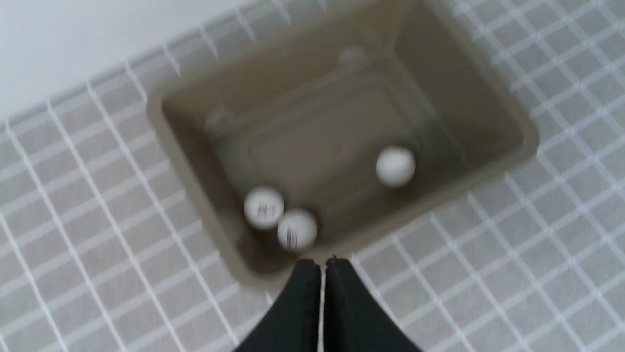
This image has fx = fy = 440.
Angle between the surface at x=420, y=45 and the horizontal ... 85 deg
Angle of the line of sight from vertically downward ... 16 deg
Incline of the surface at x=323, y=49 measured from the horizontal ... 85 deg
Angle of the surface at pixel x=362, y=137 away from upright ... 89 deg
